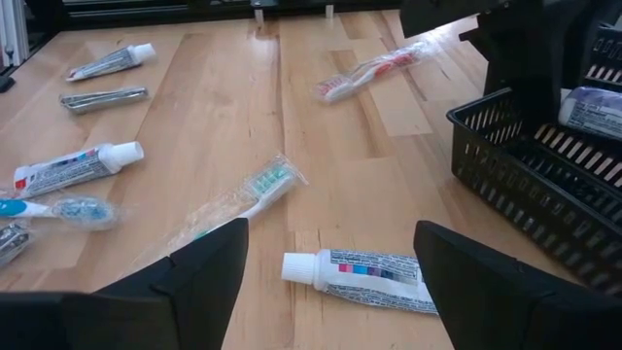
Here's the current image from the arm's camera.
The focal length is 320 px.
**To get to the small toothpaste tube seen at 361,278 in this view, which way must the wrapped toothbrush seen at 243,198 slide, left or right?**
right

**Which way in the image should the gripper move, vertically, to back off from the small toothpaste tube seen at 361,278? Reply with up or down.**
up

**To be placed on the small toothpaste tube seen at 361,278, does the wrapped toothbrush seen at 243,198 have to go down or up in the frame?**
down

**Does a 0.09 m forward stroke of the gripper leave the fingertips short of the small toothpaste tube seen at 361,278?**
nope

